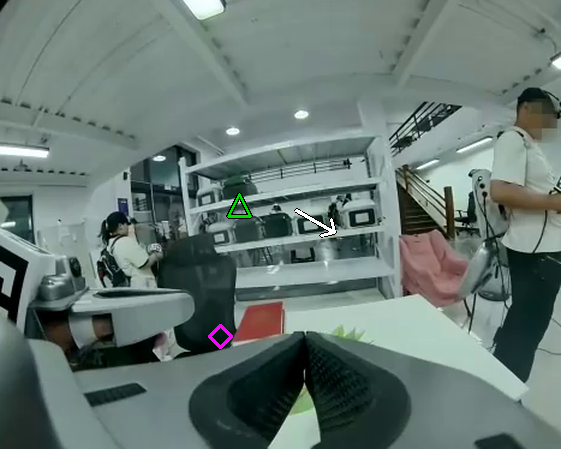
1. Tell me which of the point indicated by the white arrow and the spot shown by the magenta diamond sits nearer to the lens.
The spot shown by the magenta diamond
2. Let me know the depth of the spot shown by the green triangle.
Around 2.08 m
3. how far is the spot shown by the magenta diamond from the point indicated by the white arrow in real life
Around 1.18 m
